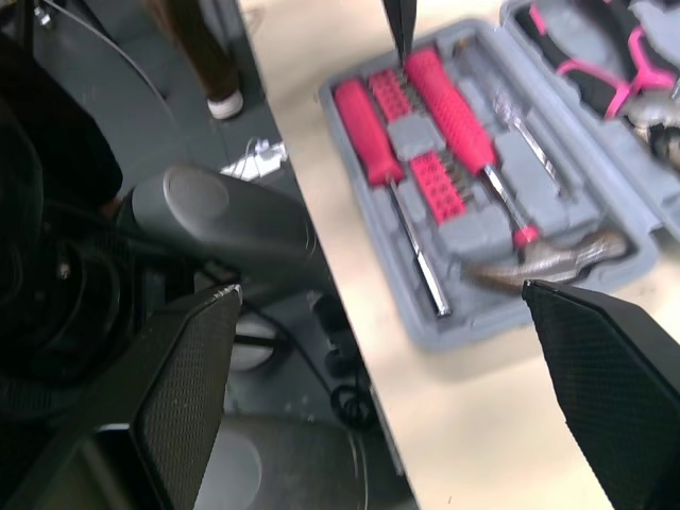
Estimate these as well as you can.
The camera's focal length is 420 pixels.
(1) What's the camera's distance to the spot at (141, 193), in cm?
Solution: ~35.6 cm
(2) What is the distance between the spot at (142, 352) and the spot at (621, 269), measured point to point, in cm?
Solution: ~20.1 cm
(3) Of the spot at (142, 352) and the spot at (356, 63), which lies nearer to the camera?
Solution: The spot at (142, 352)
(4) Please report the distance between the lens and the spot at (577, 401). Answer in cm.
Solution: ~8.0 cm
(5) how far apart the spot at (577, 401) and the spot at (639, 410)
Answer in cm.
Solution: ~1.8 cm
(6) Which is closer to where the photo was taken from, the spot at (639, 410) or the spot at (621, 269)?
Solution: The spot at (639, 410)
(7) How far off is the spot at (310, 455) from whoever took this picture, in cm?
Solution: ~31.7 cm
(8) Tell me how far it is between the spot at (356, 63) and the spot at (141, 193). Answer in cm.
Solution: ~20.9 cm
